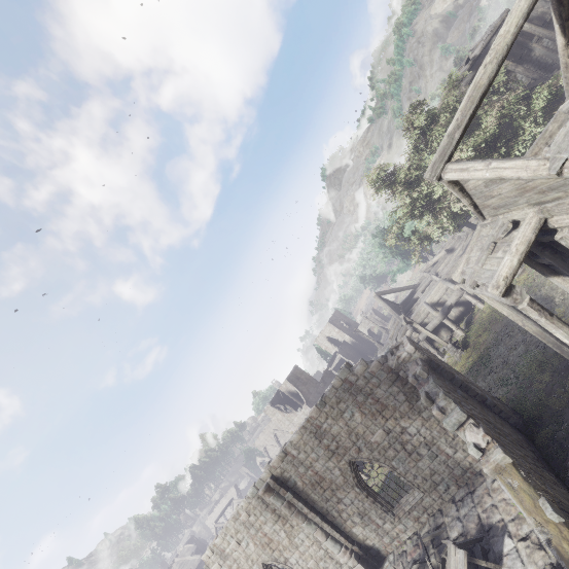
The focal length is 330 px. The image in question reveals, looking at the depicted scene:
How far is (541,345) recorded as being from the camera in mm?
16027

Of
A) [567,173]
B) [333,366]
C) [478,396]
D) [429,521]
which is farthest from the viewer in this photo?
[333,366]

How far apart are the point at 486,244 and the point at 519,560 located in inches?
387

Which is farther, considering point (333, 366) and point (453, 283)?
point (333, 366)

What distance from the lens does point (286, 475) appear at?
16.4m

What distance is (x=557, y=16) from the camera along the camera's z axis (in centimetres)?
921

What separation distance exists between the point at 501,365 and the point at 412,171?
39.7 feet

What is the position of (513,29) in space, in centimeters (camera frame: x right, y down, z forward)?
(549, -608, 844)

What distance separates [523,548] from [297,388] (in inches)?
1450

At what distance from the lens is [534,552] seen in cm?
961

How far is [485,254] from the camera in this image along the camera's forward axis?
1124cm

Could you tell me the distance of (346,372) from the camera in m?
15.0

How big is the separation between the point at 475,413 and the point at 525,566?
433cm

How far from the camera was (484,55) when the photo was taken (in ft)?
79.1

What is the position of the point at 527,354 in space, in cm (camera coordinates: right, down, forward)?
(1201, 352, 1662)

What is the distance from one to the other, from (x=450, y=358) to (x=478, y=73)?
802 inches

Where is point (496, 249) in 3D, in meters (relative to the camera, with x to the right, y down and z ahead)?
(6.75, -1.08, 10.84)

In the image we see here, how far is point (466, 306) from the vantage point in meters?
26.2

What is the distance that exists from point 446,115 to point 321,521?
71.9ft

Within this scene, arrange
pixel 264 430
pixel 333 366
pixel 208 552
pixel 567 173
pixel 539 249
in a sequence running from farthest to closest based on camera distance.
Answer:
1. pixel 333 366
2. pixel 264 430
3. pixel 208 552
4. pixel 539 249
5. pixel 567 173

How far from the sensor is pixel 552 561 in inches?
355

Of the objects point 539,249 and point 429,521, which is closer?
point 539,249

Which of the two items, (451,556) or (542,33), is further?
(542,33)
